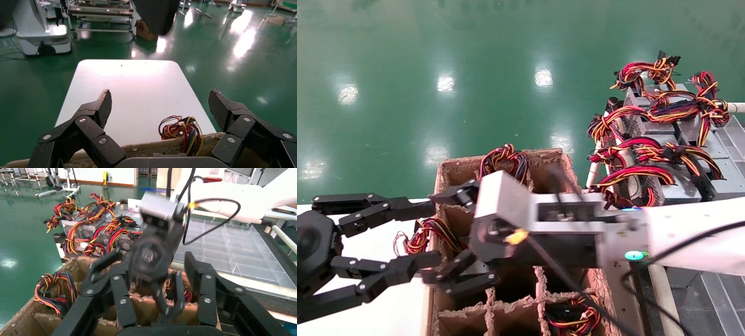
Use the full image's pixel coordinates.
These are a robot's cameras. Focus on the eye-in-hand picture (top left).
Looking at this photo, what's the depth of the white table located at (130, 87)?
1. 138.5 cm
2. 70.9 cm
2.
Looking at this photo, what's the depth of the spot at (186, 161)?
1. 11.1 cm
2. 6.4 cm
2.
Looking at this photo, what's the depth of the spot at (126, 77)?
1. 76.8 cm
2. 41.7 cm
1.
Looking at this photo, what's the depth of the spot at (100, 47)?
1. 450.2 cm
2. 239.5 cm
2.
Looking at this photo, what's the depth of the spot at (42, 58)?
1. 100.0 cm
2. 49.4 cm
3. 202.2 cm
3.
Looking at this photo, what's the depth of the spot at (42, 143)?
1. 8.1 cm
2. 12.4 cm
1.
